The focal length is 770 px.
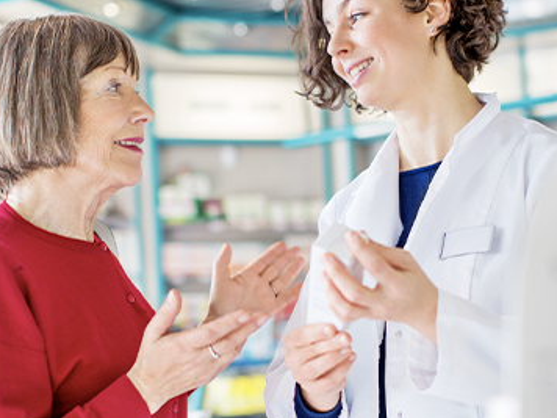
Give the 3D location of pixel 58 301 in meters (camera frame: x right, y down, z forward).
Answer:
(-0.37, 0.16, 1.33)

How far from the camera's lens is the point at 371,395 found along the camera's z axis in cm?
143

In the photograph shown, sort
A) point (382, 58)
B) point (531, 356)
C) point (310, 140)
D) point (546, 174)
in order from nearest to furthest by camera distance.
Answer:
1. point (531, 356)
2. point (546, 174)
3. point (382, 58)
4. point (310, 140)

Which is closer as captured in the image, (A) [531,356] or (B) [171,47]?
(A) [531,356]

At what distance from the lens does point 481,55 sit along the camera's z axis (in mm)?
1718

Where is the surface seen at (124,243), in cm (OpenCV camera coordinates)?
(-107, 24, 540)

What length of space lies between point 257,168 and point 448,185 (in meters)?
4.57

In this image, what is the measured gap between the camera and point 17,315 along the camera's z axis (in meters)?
1.23

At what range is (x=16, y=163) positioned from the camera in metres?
1.41

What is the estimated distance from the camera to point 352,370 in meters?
1.50

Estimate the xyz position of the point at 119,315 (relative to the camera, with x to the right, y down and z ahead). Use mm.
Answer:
(-295, 198, 1441)

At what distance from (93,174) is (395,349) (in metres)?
0.65

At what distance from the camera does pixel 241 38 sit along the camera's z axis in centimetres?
621

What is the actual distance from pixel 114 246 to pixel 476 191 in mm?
762

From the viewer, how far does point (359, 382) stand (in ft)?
4.82

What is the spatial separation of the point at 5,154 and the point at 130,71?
0.30 m

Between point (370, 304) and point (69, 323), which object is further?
point (69, 323)

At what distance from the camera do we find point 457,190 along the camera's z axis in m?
1.43

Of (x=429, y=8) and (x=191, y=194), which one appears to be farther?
(x=191, y=194)

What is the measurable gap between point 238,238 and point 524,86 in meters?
2.39

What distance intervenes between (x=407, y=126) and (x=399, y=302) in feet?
2.11

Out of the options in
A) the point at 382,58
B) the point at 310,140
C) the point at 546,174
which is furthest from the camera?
the point at 310,140

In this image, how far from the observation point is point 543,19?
570cm
